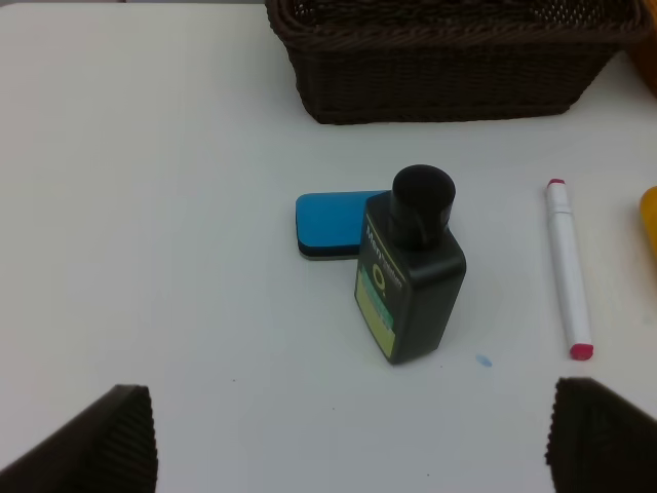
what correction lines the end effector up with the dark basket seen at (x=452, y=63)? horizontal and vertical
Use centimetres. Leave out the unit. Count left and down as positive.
[-8.7, -2.1]
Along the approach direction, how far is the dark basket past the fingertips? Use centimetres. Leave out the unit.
38.3
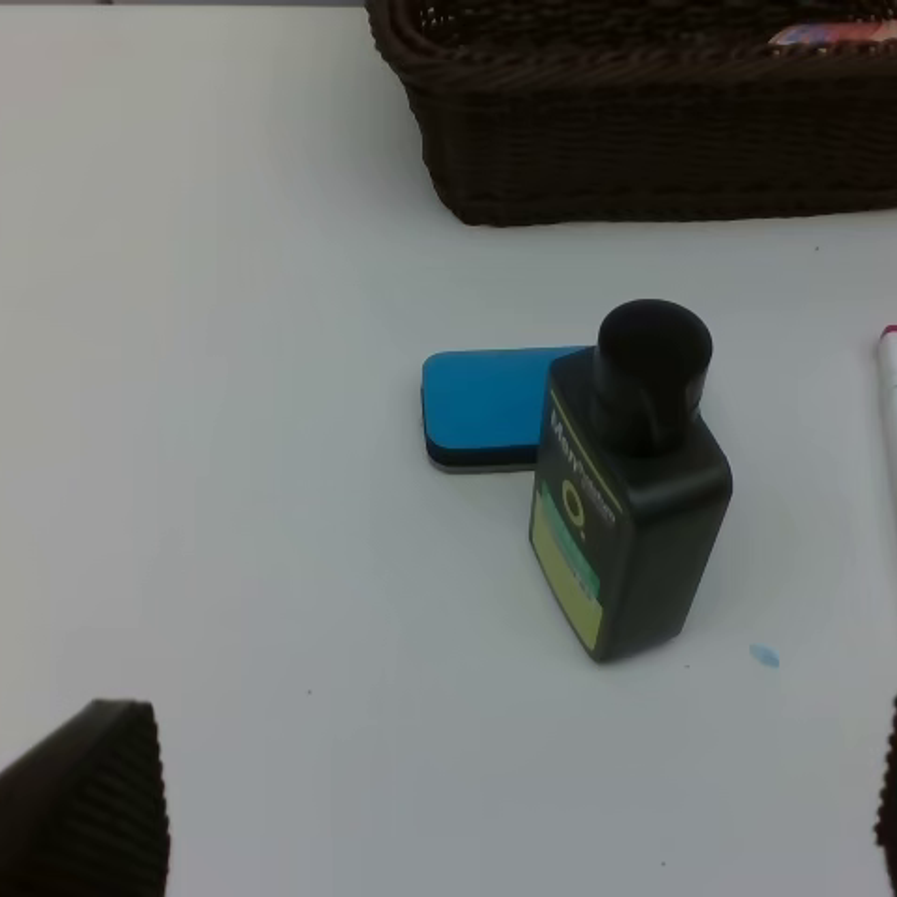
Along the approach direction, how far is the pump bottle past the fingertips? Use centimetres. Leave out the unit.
19.0
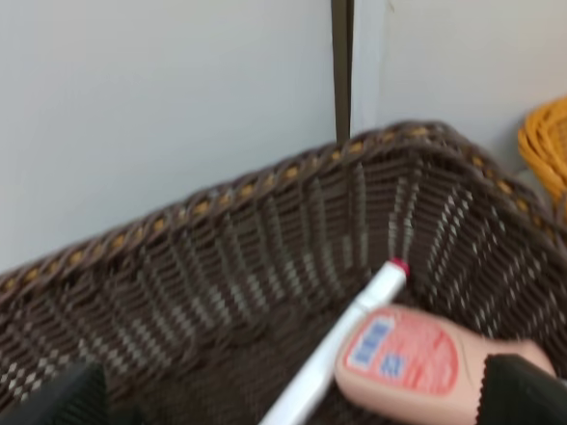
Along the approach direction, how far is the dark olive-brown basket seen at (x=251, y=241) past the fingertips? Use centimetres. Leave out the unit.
16.8
